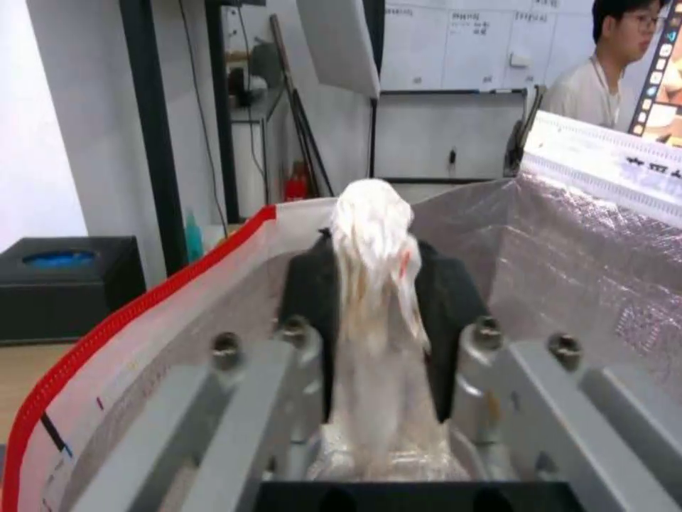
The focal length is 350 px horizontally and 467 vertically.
### Based on this photo, what's the distance between the crumpled white tissue @ (x=373, y=241) and point (x=348, y=268)? [cm] Answer in JSON.
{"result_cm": 1.0}

### Tell me the distance from the camera to the crumpled white tissue @ (x=373, y=241). [cm] Answer in JSON.
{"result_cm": 10.9}

### Could you estimate how far point (x=421, y=172) is from the camera? [cm] Answer in JSON.
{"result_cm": 296.8}

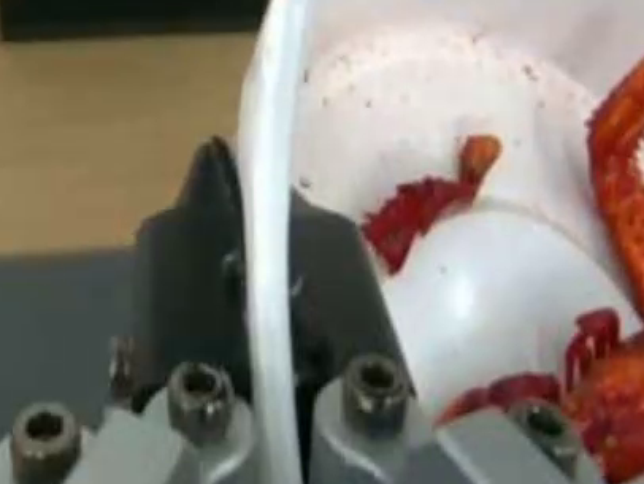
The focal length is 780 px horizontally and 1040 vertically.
### Based on this photo, what's the distance between point (x=603, y=224) and point (x=367, y=65)? [cm] Answer in JSON.
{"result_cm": 7.7}

### Tell me the distance from the camera to point (x=367, y=65). [cm] Answer in JSON.
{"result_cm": 21.5}

### Could you estimate how far point (x=197, y=83) is from the camera? [cm] Answer in JSON.
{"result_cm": 57.3}

